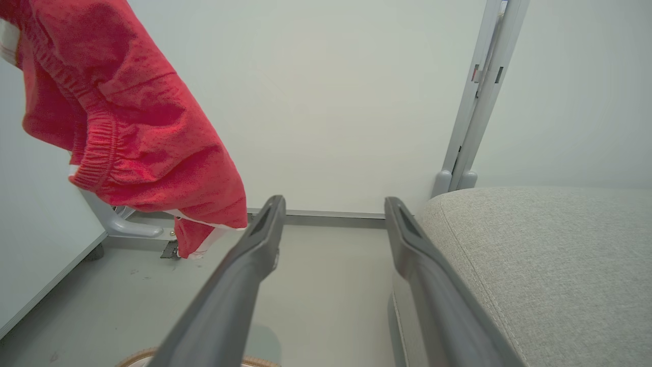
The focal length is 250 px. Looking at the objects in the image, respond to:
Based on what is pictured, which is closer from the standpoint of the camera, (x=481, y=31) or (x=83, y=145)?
(x=83, y=145)

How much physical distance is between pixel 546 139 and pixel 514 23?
11.84 inches

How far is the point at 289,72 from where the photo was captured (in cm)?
57.8

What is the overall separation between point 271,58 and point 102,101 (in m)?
0.45

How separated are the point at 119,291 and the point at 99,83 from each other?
2.257 feet

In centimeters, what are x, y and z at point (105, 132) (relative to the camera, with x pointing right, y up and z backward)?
(-15.8, 3.6, -17.4)

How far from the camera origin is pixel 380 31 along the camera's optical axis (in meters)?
0.53

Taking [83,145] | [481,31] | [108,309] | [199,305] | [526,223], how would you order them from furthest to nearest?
[108,309], [481,31], [526,223], [83,145], [199,305]

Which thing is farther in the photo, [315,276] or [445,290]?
[315,276]

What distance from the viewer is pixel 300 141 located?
0.67 metres

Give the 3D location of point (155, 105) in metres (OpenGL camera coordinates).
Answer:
(-0.126, 0.057, -0.182)

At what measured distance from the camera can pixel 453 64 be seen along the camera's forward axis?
550 mm

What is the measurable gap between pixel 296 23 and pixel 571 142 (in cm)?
73.6

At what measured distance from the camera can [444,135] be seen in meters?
0.63

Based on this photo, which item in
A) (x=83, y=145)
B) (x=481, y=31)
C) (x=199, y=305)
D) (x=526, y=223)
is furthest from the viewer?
(x=481, y=31)

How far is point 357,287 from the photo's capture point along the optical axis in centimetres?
64.4

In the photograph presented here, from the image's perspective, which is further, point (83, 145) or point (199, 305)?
point (83, 145)

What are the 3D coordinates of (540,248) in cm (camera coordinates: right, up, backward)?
(25.1, -7.7, -28.2)

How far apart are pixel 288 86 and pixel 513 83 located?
51.9cm

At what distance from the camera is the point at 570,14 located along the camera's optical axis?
1.566 ft

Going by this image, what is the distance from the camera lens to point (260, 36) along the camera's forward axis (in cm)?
54.1

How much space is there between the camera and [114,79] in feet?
0.54

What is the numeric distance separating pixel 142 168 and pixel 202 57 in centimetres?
48.6
